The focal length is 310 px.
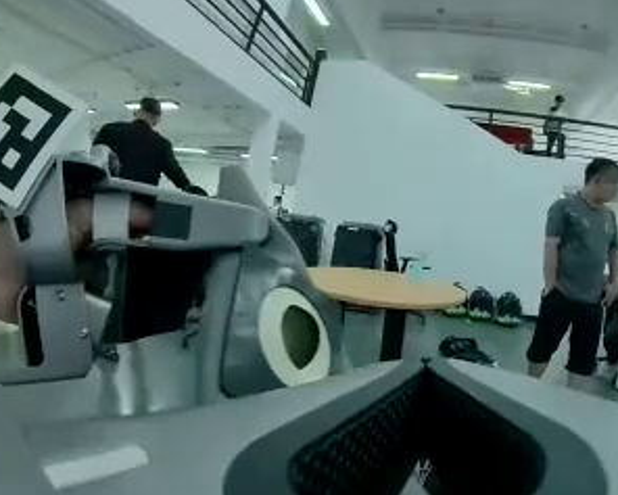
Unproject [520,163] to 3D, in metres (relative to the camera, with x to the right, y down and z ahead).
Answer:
(2.607, -1.050, 3.248)

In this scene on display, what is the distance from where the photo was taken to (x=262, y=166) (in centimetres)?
407.7

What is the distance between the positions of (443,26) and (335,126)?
10.918 feet

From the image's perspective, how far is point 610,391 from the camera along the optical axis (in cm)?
146.2

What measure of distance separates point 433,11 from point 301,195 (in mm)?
4211

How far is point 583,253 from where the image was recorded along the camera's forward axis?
4.252ft

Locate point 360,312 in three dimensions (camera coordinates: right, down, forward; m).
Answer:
(0.566, 0.762, 3.694)

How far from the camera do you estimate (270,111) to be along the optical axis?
3992 mm

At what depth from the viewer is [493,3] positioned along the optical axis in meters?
3.736

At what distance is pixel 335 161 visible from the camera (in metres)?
4.361

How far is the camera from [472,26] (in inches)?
177.83

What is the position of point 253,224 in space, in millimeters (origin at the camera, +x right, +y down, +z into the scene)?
(-38, -15, 227)

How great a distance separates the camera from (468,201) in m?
3.552

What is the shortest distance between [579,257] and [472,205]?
2361mm

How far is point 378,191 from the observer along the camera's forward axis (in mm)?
4064

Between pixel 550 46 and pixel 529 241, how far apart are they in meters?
4.109
